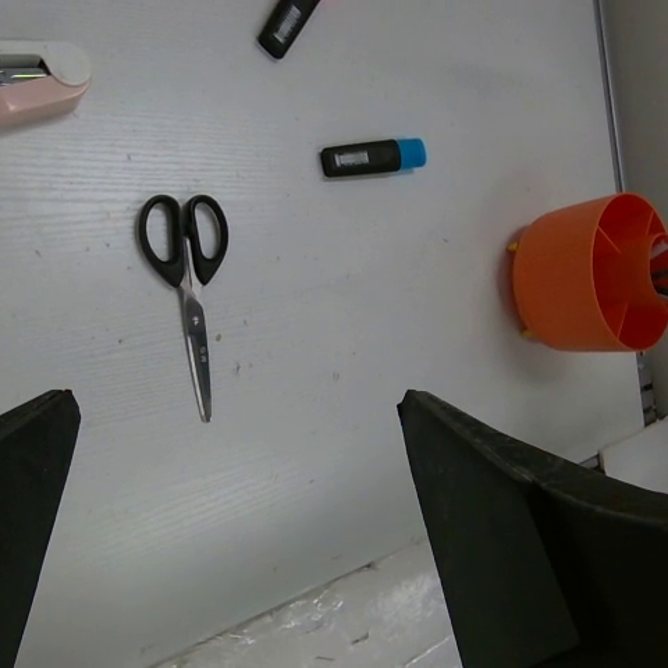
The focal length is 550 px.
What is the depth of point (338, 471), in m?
0.437
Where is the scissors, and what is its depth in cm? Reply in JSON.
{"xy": [174, 270], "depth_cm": 36.6}
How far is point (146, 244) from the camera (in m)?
0.359
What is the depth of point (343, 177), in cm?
44.9
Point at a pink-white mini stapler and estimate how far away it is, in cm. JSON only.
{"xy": [38, 77], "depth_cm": 31.2}
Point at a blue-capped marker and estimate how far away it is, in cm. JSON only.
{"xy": [387, 156], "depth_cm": 45.4}
